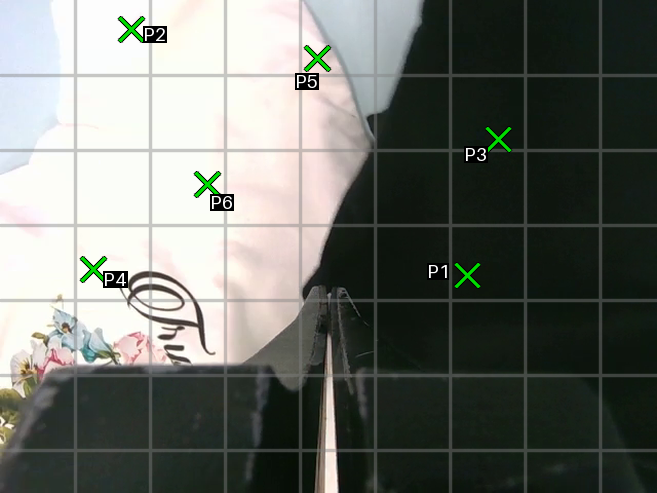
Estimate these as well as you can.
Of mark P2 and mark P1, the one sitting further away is mark P2.
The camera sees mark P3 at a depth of 0.230 m.
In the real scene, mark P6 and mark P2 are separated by 0.131 m, point to point.
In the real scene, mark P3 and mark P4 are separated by 0.304 m, point to point.
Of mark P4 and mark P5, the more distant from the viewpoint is mark P4.
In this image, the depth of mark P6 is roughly 0.287 m.
